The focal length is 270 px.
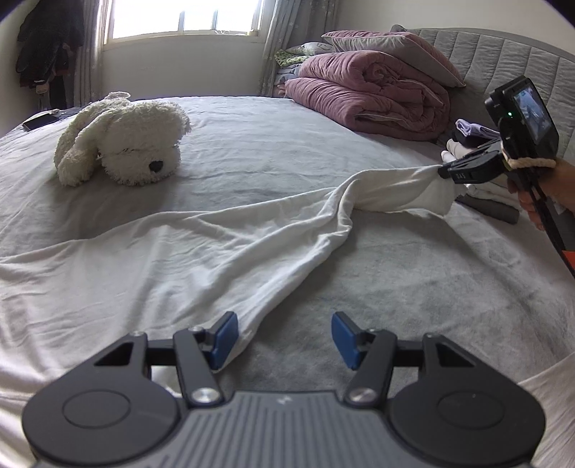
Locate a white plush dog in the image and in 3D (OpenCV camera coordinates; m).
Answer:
[122, 144], at (-0.207, -0.140, 0.281)

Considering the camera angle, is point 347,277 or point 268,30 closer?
point 347,277

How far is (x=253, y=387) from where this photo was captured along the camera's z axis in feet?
0.46

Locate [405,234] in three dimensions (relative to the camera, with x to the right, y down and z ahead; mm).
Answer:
(149, -23, 303)

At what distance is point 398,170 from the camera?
12.70 inches

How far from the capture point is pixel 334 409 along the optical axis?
54mm

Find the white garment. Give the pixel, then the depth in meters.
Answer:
[173, 252], 0.218 meters

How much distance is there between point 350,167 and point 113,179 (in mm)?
394

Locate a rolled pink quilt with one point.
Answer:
(374, 97)

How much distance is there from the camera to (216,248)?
233 mm

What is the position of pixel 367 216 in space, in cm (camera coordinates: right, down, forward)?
(10.5, -4.6, 32.2)

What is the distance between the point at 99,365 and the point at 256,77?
8.081ft

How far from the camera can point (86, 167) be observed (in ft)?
0.96

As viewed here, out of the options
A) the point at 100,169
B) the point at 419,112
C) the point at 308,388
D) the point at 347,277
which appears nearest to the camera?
the point at 308,388

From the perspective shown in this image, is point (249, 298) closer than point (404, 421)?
No

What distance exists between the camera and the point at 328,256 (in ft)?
0.81

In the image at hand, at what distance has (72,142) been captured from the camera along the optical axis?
0.32 m

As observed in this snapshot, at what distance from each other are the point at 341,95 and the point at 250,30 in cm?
175.9

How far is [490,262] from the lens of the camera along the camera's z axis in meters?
0.29

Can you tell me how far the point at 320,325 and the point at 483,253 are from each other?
0.29m
